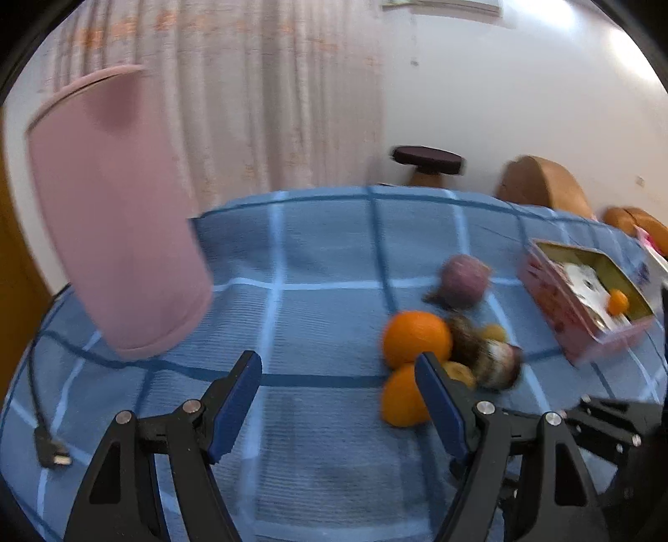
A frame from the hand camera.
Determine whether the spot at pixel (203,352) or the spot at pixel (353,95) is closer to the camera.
spot at pixel (203,352)
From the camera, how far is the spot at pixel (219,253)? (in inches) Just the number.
11
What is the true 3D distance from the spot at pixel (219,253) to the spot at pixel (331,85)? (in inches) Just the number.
63
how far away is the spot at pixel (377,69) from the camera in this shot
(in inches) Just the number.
64
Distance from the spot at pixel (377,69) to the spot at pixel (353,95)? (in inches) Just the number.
19
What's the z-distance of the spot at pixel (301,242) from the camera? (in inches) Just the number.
10
